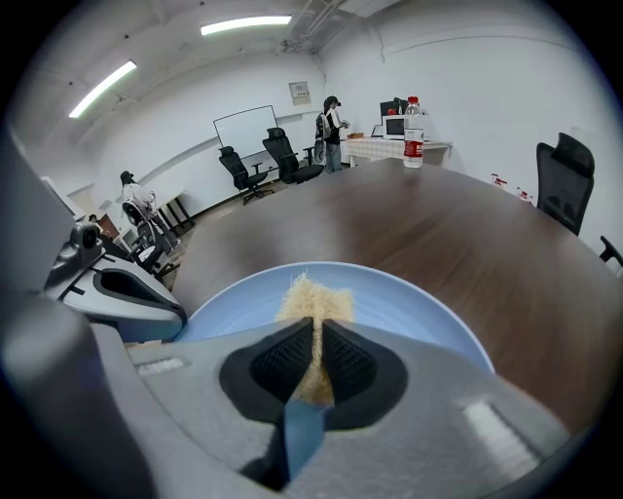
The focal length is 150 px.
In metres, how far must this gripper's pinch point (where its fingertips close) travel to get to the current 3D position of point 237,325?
0.07

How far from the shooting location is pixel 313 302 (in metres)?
0.12

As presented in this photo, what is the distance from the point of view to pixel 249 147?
2.85 m

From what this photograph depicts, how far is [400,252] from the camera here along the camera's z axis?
0.546ft

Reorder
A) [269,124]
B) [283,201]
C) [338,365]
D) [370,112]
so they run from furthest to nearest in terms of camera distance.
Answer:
1. [269,124]
2. [370,112]
3. [283,201]
4. [338,365]

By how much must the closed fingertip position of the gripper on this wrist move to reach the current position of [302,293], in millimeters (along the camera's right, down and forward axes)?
(-3, -12, 16)

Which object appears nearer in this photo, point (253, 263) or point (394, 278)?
point (394, 278)

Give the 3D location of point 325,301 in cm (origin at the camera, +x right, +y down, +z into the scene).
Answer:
(0.9, 4.7, 11.9)

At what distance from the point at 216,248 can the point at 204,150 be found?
386.9 centimetres

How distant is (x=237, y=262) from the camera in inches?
8.47

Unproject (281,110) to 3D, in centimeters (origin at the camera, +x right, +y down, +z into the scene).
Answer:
(-79.8, -330.4, 282.8)

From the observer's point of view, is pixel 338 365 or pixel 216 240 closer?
pixel 338 365

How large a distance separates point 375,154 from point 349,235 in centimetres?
189.1

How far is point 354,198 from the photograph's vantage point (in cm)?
30.1

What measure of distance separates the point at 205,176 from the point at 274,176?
5.511ft

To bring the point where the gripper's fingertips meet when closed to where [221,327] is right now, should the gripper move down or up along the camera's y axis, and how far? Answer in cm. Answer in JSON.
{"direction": "down", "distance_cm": 2.6}

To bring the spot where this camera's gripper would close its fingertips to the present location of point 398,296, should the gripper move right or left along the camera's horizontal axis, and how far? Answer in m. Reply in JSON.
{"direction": "right", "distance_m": 0.071}

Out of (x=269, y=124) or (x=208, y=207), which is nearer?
(x=269, y=124)

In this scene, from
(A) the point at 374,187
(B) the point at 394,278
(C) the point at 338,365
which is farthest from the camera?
(A) the point at 374,187

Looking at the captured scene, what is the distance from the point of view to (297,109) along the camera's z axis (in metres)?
2.96

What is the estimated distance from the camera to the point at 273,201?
0.39 metres

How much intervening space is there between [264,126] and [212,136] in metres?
1.20

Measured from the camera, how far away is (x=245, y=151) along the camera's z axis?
2855 mm

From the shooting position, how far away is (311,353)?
100 mm

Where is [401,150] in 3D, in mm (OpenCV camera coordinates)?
(901, -981, 1242)

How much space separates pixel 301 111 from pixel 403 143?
3279mm

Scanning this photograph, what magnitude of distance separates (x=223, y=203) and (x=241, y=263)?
13.042 ft
